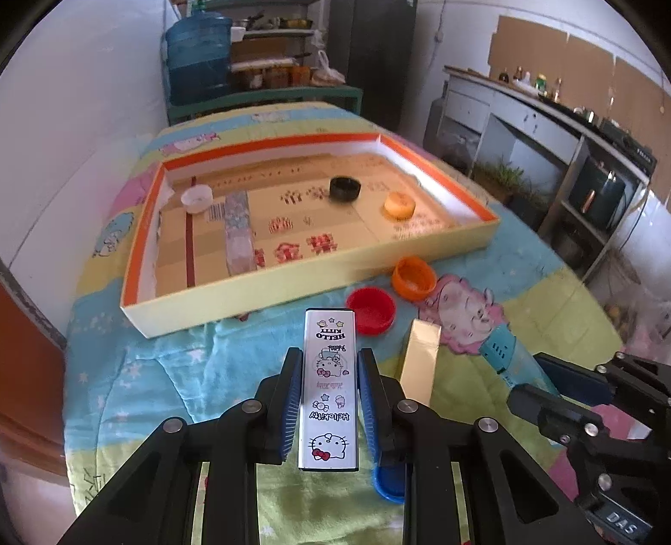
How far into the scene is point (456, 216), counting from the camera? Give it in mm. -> Close to 258 mm.
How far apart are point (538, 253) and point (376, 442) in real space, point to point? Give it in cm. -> Somewhere around 29.6 cm.
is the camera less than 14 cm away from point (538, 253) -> nope
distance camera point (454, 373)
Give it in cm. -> 14.0 cm or so.
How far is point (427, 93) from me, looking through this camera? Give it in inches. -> 71.4 in from the camera.
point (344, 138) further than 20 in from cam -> nope
